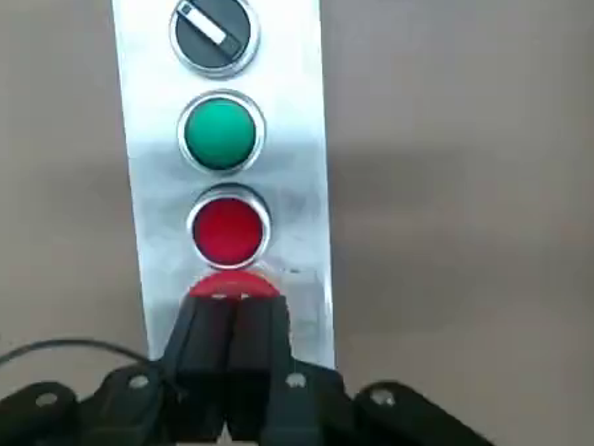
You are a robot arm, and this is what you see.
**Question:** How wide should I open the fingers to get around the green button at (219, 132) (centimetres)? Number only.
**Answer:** 2.4

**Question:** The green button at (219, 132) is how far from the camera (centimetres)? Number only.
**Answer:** 17.2

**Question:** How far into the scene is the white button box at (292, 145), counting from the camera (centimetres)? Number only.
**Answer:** 18.1

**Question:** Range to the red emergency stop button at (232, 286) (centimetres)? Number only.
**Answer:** 17.4

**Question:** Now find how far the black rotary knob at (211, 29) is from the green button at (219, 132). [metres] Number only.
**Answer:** 0.033

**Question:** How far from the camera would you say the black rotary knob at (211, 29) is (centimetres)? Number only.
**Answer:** 16.4

